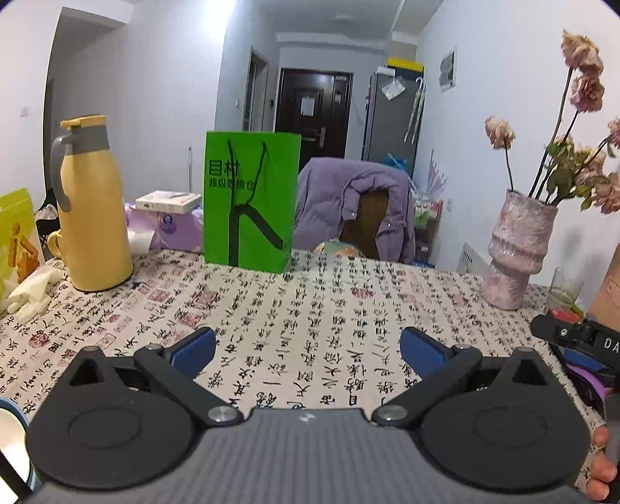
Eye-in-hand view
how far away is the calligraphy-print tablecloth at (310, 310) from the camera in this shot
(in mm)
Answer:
485mm
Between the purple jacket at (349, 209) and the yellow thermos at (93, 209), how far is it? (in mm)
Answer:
989mm
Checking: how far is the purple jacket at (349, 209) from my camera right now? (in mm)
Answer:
1213mm
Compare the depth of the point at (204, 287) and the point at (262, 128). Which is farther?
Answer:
The point at (262, 128)
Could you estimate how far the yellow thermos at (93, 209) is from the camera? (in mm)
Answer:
395mm
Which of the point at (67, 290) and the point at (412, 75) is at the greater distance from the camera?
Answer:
The point at (412, 75)
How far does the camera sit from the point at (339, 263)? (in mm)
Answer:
670mm
